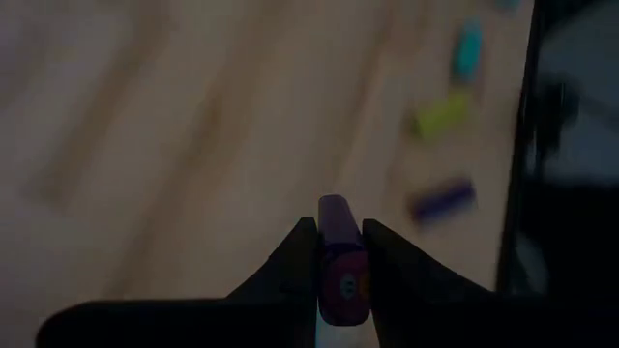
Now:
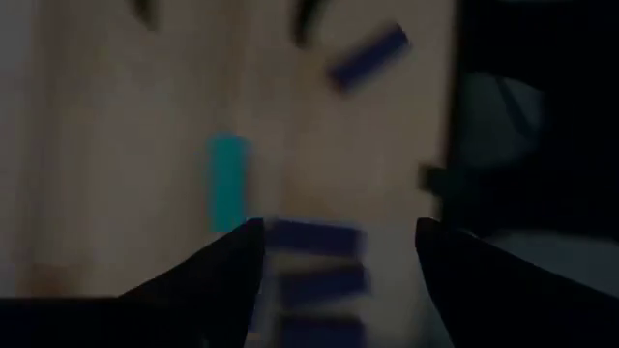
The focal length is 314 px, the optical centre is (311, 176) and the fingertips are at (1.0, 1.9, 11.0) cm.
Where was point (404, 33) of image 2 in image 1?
[473, 189]
